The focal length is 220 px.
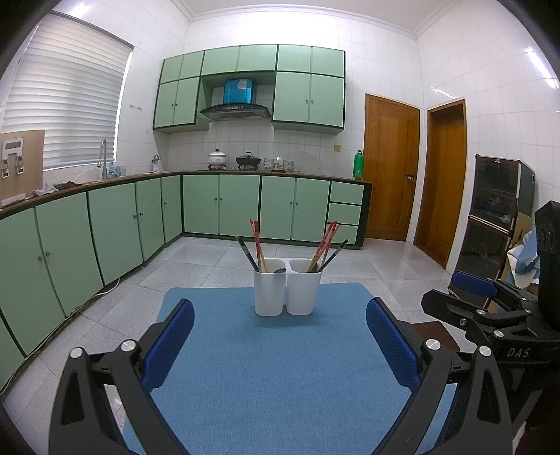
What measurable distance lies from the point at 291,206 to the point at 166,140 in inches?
78.97

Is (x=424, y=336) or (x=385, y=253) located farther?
(x=385, y=253)

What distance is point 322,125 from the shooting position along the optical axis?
2.034m

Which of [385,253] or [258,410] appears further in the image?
[385,253]

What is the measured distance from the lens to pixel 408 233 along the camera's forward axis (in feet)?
9.092

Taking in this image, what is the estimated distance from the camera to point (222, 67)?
1.829 metres

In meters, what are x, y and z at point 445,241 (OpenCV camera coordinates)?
(2.029, 0.046, 2.046)

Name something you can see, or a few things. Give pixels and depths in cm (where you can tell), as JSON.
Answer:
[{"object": "dark cabinet", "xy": [497, 213]}, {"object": "blue mat", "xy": [266, 378], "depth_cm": 31.3}, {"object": "white two-compartment utensil holder", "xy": [287, 292], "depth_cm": 47.8}]

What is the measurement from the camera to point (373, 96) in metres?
2.195

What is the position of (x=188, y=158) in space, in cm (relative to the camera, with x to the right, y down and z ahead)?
(-125.6, -110.0, 262.0)

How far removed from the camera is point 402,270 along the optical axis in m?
1.867

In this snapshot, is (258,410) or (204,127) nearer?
(258,410)

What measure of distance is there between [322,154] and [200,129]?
1.631 meters

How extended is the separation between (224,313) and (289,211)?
73.29 inches

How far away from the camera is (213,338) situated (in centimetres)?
39.1

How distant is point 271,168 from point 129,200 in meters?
1.496

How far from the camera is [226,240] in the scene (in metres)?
2.367

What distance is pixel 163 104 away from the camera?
1991mm
